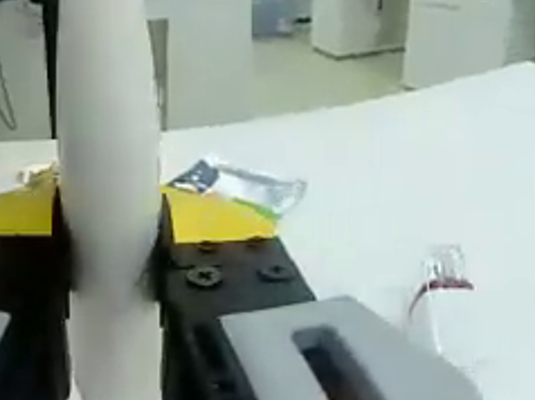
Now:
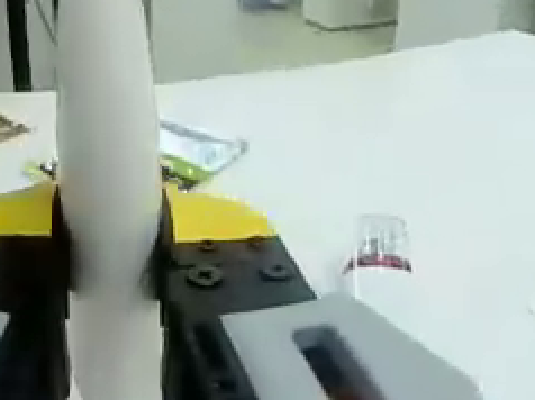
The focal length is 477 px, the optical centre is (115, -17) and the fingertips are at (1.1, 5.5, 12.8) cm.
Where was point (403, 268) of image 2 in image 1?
[465, 287]
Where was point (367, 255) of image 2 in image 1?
[433, 279]
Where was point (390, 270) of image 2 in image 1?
[452, 291]
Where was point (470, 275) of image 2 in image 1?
[508, 289]
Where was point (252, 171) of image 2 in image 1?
[310, 211]
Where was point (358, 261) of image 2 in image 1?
[428, 286]
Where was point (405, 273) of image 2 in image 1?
[467, 291]
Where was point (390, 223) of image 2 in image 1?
[444, 251]
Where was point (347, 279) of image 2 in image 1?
[416, 301]
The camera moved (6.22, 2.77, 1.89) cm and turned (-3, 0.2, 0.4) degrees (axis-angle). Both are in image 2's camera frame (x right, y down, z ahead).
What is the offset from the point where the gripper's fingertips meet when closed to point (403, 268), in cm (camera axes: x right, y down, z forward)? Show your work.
Match in image 1: (465, 287)
Lens distortion: too large to triangulate
Depth by eye: about 16.5 cm
Right of the camera: about 13.7 cm
Down from the camera: about 13.6 cm
From the fingertips = (right, down, depth) - fingertips = (13.7, 13.6, 16.5) - (1.1, 5.5, 12.8) = (12.6, 8.1, 3.7) cm
Is that point where the fingertips would close? no
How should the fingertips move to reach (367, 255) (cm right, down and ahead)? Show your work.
Match in image 1: (433, 279)
Lens distortion: too large to triangulate
Depth by eye: about 18.3 cm
Right of the camera: about 12.5 cm
Down from the camera: about 13.4 cm
From the fingertips = (right, down, depth) - fingertips = (12.5, 13.4, 18.3) - (1.1, 5.5, 12.8) = (11.4, 7.9, 5.5) cm
Is that point where the fingertips would close? no
